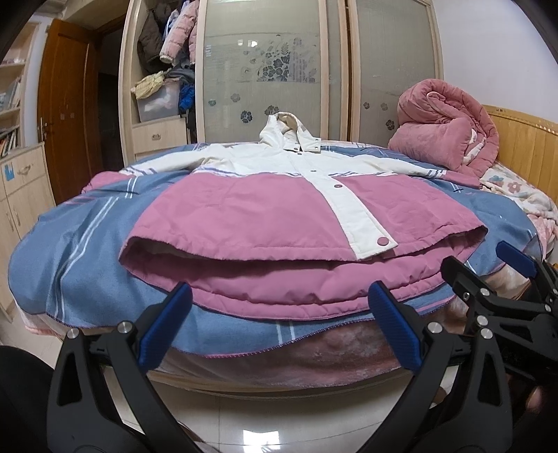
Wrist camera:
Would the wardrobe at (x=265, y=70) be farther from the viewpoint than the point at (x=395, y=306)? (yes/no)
Yes
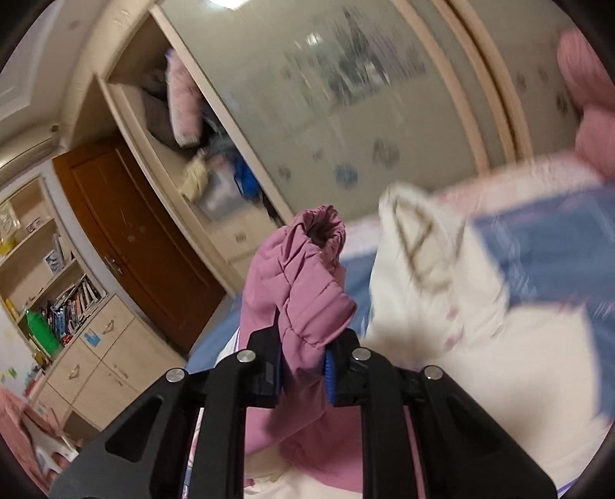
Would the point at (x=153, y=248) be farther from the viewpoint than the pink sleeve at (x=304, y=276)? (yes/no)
Yes
